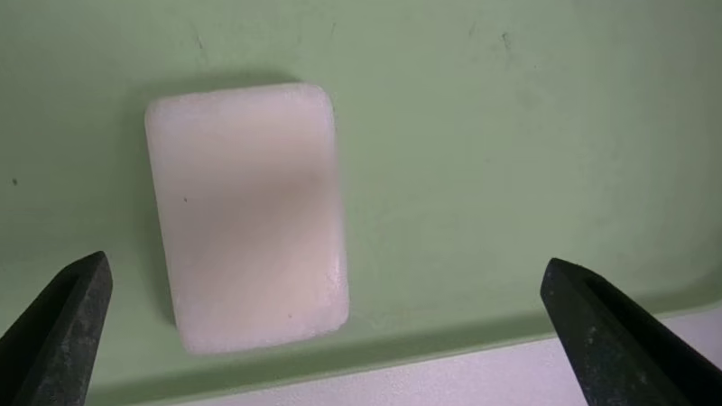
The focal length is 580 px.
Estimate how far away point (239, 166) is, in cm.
18.2
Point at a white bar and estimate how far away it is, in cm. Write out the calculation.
Pixel: (250, 219)
Edges: (234, 89), (270, 347)
Size in the image = √((270 − 234)² + (347 − 89)²) = 260 px
Actual size ≈ 8.4 cm
Depth = focal length × actual size / size in the image = 580 × 8.4 / 260 = 18.7 cm
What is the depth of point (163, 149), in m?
0.18
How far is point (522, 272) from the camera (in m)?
0.23
